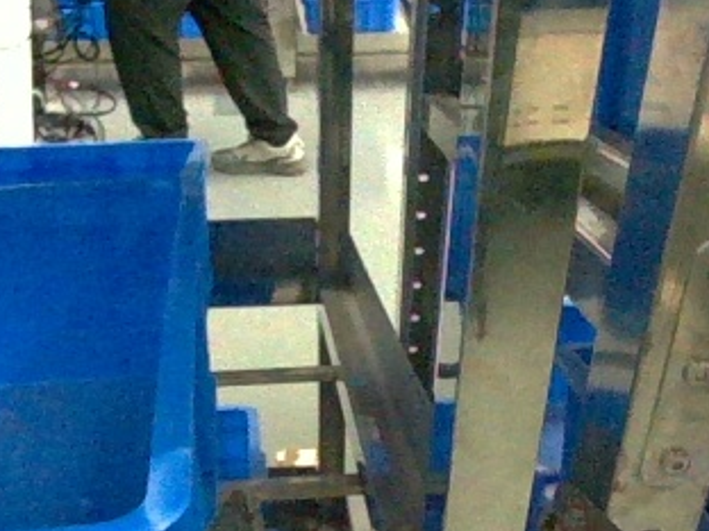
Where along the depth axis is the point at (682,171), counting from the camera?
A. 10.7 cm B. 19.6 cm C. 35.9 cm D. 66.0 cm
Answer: C. 35.9 cm
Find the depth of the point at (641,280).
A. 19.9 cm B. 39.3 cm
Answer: B. 39.3 cm
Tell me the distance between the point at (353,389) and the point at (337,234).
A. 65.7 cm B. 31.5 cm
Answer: B. 31.5 cm
